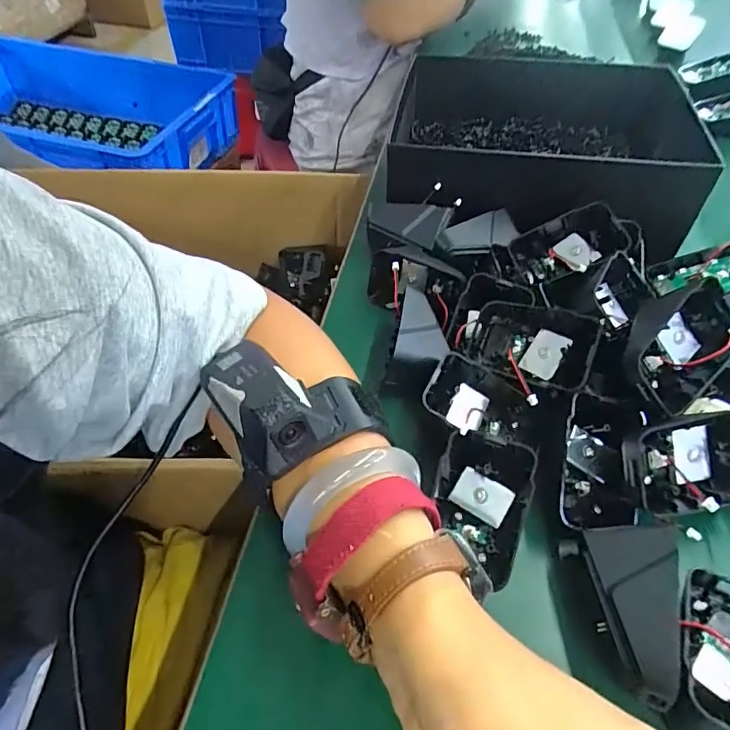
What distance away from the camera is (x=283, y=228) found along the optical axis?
696mm

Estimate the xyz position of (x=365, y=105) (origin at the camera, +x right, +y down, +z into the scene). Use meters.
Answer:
(0.000, -0.408, 0.773)

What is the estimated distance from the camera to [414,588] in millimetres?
173

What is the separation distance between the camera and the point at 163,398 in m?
0.22

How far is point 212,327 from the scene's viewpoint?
0.24 metres

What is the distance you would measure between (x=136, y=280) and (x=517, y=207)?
0.28m

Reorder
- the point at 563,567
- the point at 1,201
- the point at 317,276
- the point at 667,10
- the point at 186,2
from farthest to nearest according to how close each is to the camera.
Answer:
the point at 186,2 > the point at 667,10 > the point at 317,276 > the point at 563,567 > the point at 1,201

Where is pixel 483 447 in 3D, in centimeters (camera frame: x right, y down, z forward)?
(6.0, 4.1, 25.6)

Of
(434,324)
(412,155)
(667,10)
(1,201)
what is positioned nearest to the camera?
(1,201)

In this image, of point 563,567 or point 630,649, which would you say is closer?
point 630,649

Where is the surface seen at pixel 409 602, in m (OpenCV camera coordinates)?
(0.015, 0.079, 0.170)

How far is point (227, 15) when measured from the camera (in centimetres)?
114.0

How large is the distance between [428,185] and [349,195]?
30.6 centimetres

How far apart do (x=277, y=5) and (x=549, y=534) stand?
1247 millimetres

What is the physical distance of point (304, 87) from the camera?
32.11 inches

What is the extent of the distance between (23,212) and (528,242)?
29.5 centimetres

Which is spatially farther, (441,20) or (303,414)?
(441,20)

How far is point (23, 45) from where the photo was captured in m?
1.28

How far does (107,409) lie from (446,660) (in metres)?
0.15

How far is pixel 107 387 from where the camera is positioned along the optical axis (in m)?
0.20

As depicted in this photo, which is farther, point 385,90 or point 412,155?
point 385,90

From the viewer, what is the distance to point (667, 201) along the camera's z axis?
14.15 inches

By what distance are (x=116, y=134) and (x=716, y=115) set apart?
1164 millimetres
